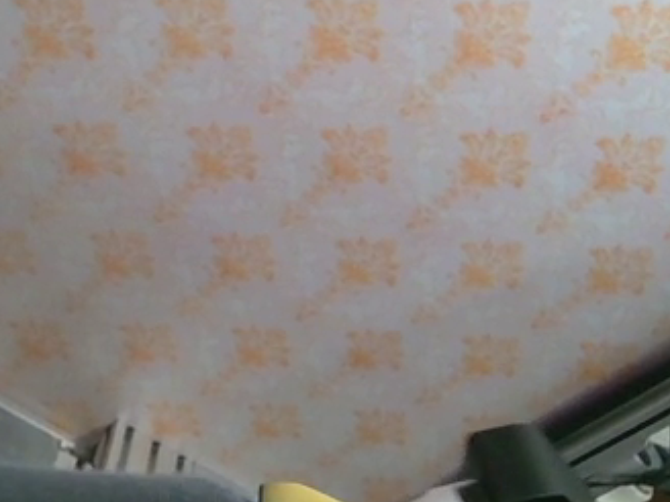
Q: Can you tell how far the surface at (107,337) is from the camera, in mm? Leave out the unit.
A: 669
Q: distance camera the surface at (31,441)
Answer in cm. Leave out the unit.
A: 64.3
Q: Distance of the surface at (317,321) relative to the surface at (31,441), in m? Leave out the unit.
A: 0.257
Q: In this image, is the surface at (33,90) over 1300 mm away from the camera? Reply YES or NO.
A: NO
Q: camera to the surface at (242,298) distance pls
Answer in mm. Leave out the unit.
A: 645
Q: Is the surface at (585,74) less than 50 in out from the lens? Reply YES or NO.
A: YES
